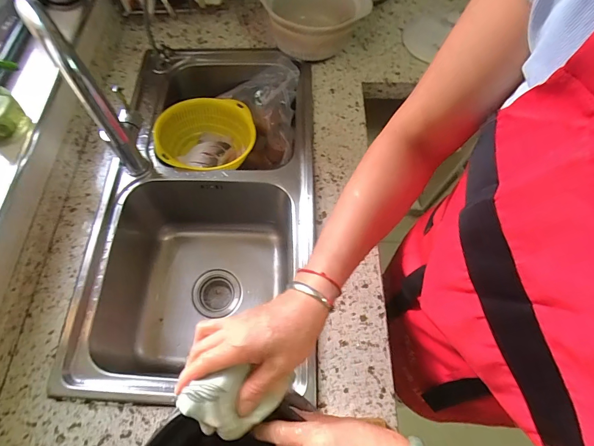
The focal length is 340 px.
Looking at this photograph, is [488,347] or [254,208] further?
[254,208]

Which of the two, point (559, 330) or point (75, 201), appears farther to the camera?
point (75, 201)

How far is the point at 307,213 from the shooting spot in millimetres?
615

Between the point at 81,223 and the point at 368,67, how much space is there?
27.28 inches

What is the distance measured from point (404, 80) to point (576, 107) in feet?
2.05

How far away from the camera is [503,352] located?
0.940 ft

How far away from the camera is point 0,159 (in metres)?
0.52

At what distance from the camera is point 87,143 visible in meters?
0.64

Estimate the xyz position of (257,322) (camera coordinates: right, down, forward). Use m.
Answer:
(-0.038, 0.091, 0.306)

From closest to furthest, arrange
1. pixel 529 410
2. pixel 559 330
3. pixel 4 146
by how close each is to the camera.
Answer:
1. pixel 559 330
2. pixel 529 410
3. pixel 4 146

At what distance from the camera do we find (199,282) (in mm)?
756

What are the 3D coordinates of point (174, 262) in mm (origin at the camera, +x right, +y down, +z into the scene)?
(-291, 93, 758)

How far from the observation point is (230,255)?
2.549 feet

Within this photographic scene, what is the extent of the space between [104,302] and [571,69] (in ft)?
2.19

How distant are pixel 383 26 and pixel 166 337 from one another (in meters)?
0.89

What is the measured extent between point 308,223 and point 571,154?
0.42m

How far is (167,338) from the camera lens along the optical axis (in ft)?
2.27

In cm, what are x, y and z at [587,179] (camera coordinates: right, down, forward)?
(16.0, -2.4, 20.8)

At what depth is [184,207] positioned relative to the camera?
707 mm

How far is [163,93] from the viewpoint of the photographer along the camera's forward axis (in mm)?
755

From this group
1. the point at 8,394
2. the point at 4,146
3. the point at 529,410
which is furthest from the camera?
the point at 4,146

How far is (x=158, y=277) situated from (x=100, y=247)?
7.74 inches

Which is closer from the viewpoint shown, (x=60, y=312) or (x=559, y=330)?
(x=559, y=330)
